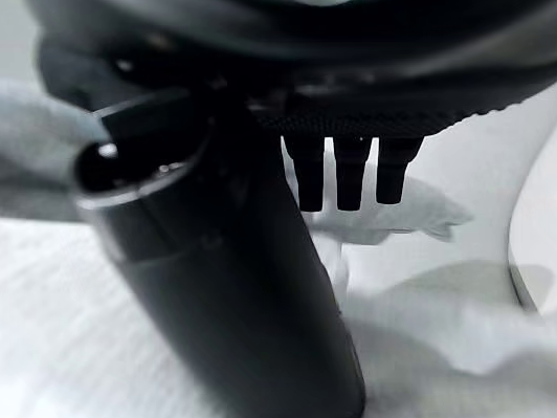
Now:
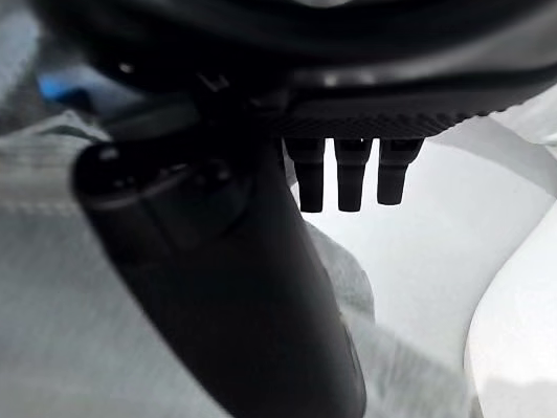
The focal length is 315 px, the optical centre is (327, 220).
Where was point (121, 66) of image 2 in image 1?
on the gripper
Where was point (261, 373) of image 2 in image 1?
on the gripper
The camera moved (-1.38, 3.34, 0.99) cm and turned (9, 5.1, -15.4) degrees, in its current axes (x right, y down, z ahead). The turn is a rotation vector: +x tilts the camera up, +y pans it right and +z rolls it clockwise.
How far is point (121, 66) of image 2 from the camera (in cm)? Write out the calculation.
In image 1: it moves with the camera, so can't triangulate
Depth by eye ≈ 5.2 cm
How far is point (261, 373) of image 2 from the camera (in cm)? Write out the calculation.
In image 1: it moves with the camera, so can't triangulate
Depth by eye ≈ 8.1 cm
